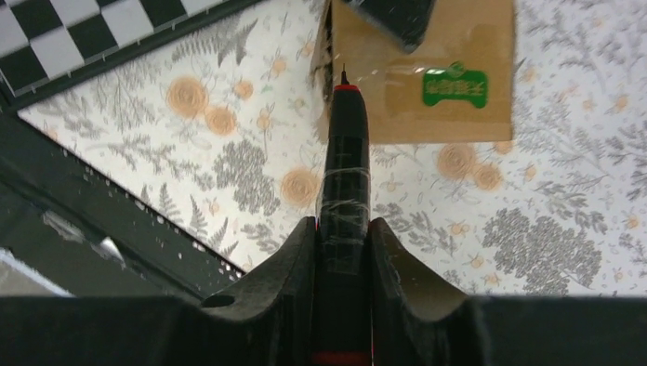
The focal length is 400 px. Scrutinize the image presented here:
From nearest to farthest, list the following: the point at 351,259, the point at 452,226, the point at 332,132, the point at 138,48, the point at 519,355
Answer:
the point at 519,355, the point at 351,259, the point at 332,132, the point at 138,48, the point at 452,226

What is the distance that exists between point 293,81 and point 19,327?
1.306 feet

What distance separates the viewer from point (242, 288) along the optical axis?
7.8cm

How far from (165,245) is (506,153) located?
382mm

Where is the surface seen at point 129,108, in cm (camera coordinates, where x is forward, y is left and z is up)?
(41.3, 19.5, 7.6)

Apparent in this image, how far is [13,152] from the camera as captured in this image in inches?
16.28

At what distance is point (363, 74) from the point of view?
0.240 meters

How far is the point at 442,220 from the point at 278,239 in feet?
0.599

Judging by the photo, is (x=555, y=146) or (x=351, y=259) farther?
(x=555, y=146)

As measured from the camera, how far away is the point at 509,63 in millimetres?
243

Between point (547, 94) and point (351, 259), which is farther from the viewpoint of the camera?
point (547, 94)

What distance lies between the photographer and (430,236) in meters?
0.445

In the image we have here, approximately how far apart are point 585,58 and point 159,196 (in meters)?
0.484

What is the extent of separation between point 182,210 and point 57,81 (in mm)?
167

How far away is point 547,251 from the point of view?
0.454 meters

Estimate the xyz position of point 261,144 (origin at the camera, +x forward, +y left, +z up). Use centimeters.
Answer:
(42.3, 6.4, 4.0)

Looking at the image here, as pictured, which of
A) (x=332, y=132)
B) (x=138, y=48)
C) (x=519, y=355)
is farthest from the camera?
(x=138, y=48)

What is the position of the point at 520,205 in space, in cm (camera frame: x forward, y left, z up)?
(44.5, -22.4, -2.6)

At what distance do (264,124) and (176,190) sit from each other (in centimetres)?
11.5

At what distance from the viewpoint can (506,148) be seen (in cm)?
43.4

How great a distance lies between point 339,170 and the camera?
147mm

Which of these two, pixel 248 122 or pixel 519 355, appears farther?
pixel 248 122

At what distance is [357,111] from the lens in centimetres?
17.2
